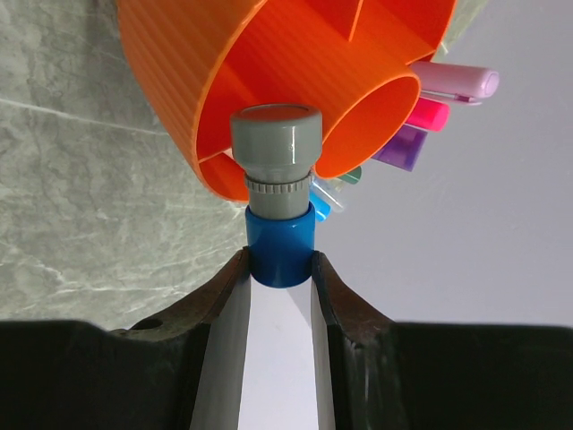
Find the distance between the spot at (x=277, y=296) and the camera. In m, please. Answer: about 0.707 m
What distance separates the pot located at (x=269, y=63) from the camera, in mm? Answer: about 151 mm
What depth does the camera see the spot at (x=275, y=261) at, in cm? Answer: about 13.6 cm
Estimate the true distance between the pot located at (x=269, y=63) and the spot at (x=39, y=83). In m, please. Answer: about 0.127 m
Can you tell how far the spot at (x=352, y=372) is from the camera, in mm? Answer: about 50 mm
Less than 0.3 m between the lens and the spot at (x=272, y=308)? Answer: nope
